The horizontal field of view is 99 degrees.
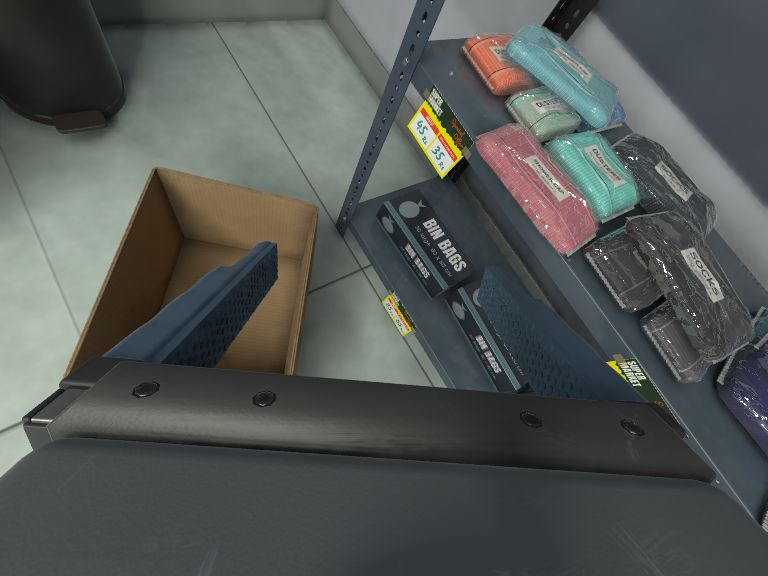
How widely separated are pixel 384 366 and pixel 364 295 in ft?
0.626

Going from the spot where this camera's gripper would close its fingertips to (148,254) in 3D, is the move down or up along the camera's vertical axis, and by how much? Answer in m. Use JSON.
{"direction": "up", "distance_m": 0.051}

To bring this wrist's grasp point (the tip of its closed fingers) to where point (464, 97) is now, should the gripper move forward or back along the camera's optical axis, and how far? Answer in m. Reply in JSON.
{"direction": "forward", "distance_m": 0.269}

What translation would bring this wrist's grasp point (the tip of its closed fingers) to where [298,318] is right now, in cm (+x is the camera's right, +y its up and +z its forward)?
(-14.1, -6.1, 34.0)

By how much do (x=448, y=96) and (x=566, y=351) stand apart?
0.452 meters

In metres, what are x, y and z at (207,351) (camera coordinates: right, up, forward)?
(-0.064, -0.023, 0.120)

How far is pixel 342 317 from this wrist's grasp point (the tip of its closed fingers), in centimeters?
63.5

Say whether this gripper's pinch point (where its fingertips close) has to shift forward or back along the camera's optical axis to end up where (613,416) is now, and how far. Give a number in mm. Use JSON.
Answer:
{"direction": "back", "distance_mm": 130}

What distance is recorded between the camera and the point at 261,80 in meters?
1.031

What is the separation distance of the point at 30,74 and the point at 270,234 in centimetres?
55.8

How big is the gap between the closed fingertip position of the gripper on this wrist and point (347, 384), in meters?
0.136

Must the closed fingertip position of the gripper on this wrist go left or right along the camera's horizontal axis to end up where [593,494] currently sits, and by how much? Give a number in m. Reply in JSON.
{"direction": "right", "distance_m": 0.038}

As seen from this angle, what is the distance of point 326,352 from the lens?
0.783 meters

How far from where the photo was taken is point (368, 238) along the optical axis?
83.5 centimetres

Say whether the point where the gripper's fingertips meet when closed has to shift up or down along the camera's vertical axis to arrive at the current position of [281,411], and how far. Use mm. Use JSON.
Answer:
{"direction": "down", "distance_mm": 35}

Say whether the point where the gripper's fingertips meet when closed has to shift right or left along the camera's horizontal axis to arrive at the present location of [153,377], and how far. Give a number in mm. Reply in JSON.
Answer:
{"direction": "left", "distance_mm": 48}

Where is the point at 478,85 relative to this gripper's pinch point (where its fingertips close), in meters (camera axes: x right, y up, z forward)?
(0.146, 0.298, 0.292)

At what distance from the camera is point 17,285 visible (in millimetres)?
638

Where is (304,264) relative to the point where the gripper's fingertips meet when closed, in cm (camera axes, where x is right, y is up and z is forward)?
(-15.7, 3.7, 44.7)

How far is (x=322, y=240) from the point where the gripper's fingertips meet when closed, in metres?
0.713
